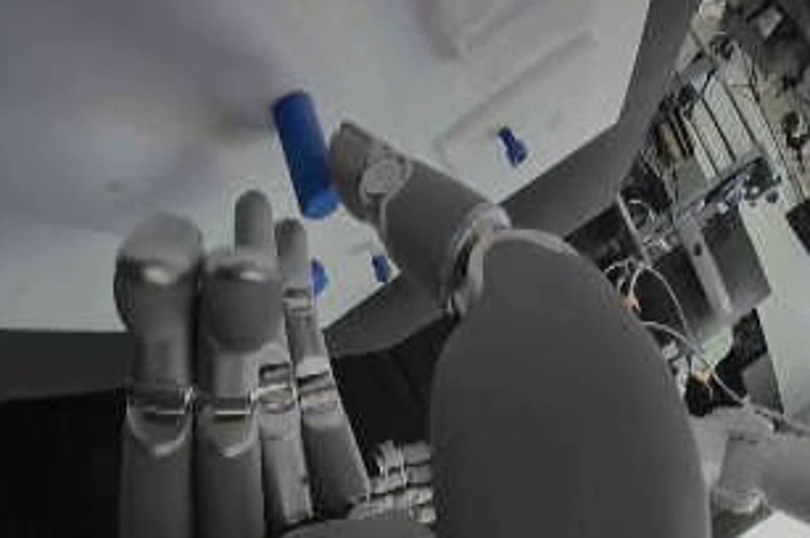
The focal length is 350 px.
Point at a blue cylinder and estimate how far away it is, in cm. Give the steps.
Location: (296, 125)
Opposite edges: (289, 96), (324, 215)
Span in pixels = √((324 - 289)² + (215 - 96)²) = 124 px
Real span ≈ 4.1 cm
Distance = focal length × real span / span in pixels = 350 × 4.1 / 124 = 11.6 cm
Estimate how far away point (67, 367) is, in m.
0.232
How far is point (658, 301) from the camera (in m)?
1.115
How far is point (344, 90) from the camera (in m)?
0.148
